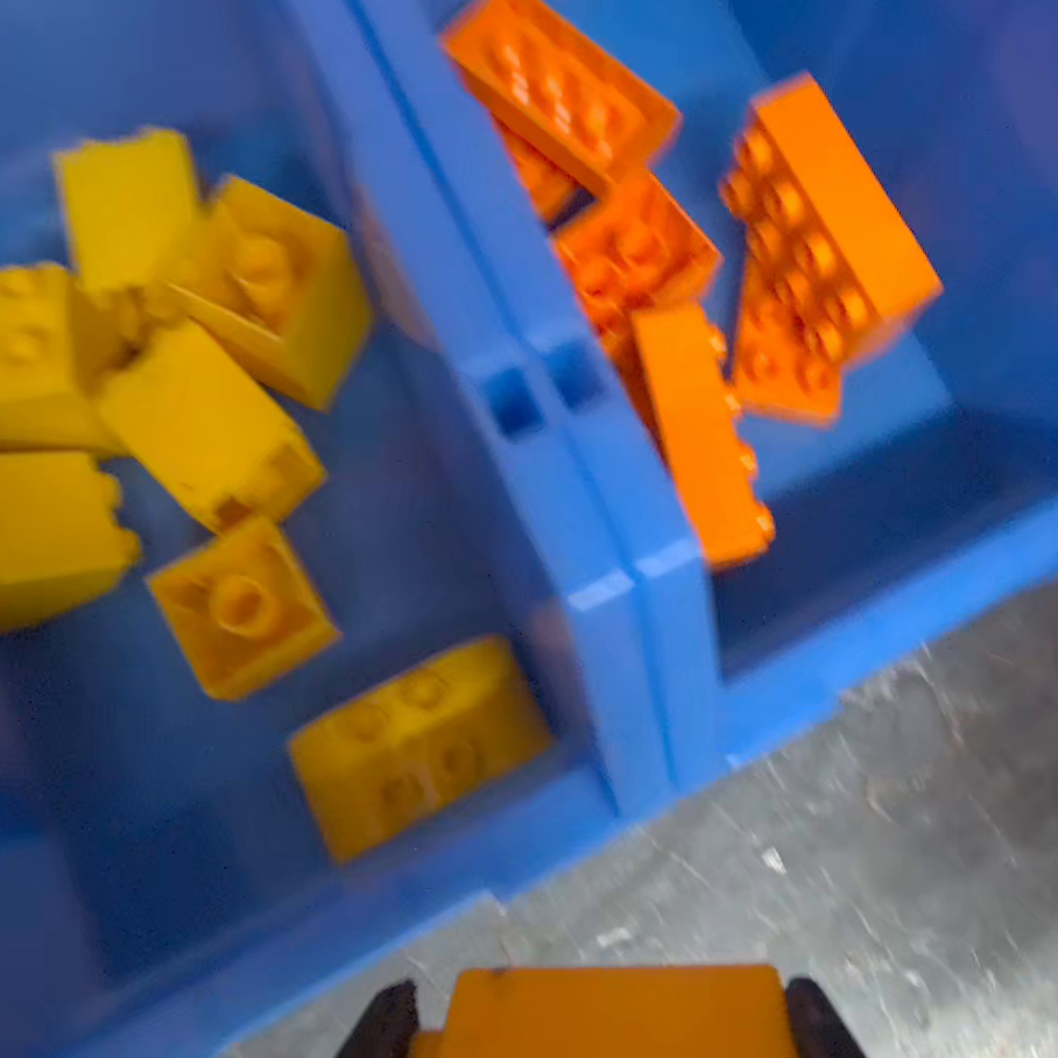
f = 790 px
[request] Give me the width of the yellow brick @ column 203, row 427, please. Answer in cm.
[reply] Best guess: 3.2 centimetres.
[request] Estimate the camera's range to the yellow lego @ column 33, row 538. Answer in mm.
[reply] It's roughly 189 millimetres from the lens.
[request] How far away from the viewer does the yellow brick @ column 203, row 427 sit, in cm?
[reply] That's 19.1 centimetres.
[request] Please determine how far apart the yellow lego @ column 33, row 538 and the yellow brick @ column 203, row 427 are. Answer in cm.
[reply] 4.7 centimetres
